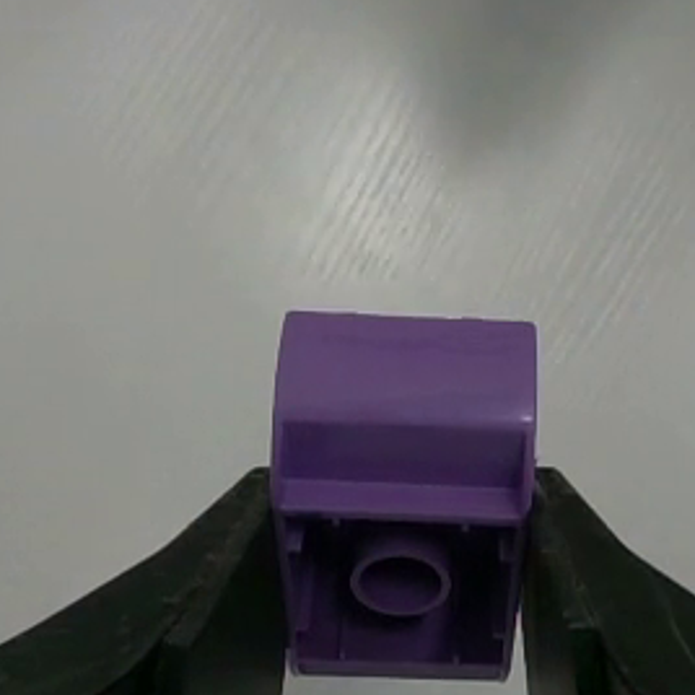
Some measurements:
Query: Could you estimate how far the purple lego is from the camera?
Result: Roughly 12.1 cm
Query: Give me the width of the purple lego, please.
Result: Roughly 3.2 cm
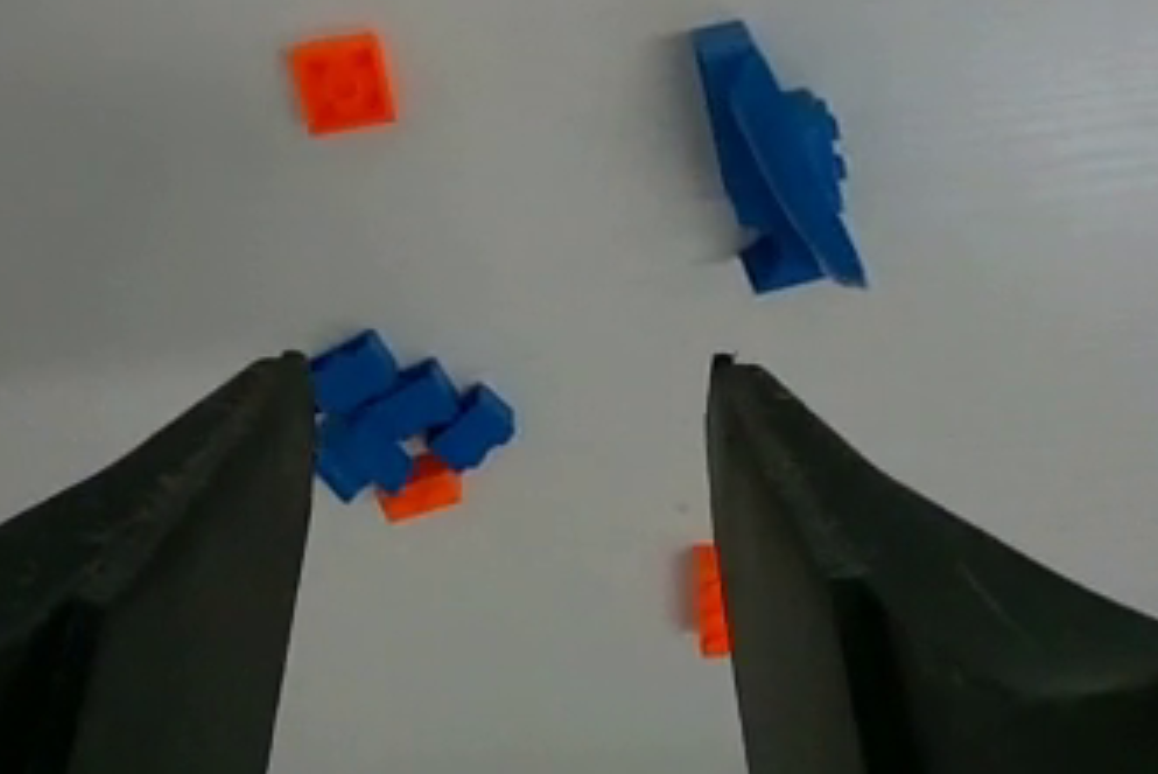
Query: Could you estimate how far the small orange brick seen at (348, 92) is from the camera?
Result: Roughly 24.4 cm
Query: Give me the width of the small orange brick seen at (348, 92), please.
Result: Roughly 1.7 cm
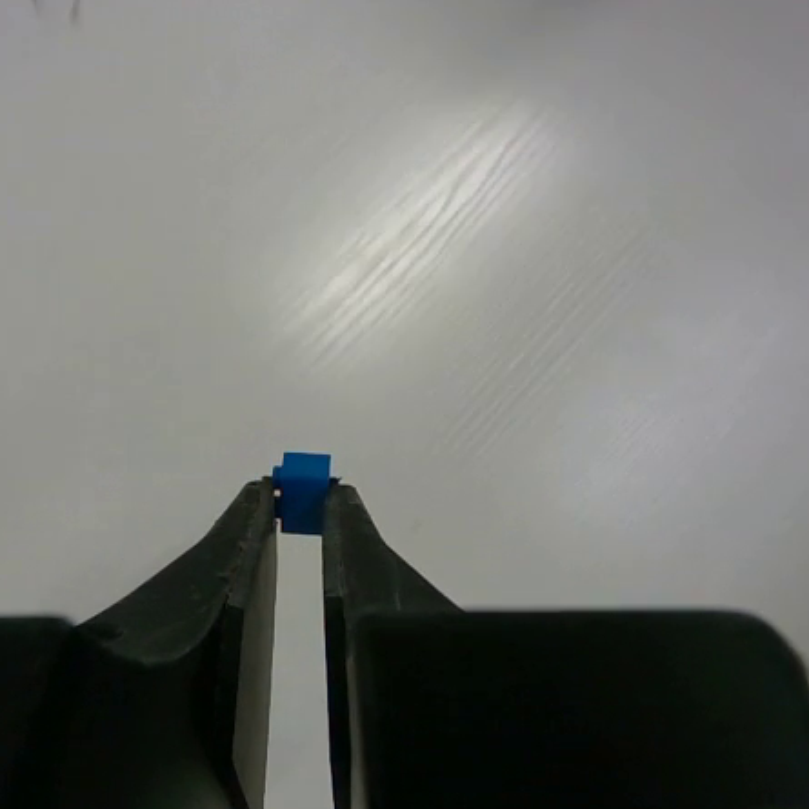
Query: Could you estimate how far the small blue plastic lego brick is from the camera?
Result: Roughly 14.0 cm
